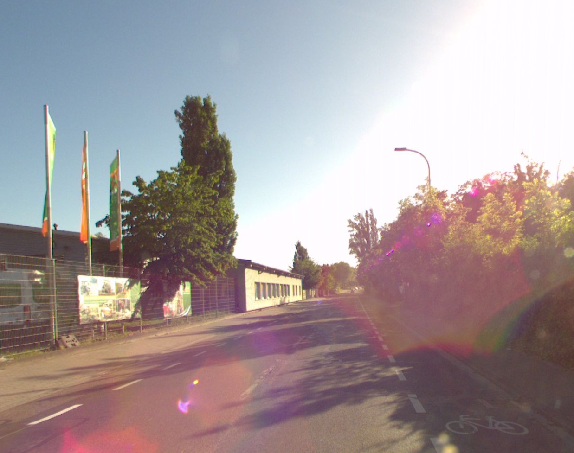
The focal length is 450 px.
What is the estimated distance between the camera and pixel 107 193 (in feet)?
59.9

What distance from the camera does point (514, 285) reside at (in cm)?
1040

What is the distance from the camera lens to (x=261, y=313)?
31.8m

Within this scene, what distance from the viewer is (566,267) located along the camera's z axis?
7.61 m

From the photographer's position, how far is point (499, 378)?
21.9 feet

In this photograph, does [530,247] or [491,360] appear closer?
[491,360]

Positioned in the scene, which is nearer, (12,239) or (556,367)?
(556,367)

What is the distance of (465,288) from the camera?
51.1 ft

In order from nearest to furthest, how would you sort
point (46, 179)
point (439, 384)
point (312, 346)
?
1. point (439, 384)
2. point (312, 346)
3. point (46, 179)

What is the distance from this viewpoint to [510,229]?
45.2ft

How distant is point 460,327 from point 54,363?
12.1 m

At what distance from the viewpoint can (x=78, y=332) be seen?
14210mm

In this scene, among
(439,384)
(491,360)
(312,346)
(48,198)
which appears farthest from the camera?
(48,198)

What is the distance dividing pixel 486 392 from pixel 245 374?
421cm

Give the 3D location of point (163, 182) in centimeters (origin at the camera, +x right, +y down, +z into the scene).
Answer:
(-504, -167, 2011)

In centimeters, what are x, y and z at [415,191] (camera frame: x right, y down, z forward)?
(766, -198, 2627)

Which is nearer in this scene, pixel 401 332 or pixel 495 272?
pixel 495 272

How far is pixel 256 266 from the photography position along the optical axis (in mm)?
37055

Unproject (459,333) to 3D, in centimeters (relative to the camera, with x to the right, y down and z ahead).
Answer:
(538, 325, 1312)

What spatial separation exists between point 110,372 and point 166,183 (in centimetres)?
1163

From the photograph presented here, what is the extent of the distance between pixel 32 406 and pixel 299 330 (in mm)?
10579

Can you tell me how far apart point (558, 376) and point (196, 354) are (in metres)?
8.53

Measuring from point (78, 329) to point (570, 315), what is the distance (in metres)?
13.3
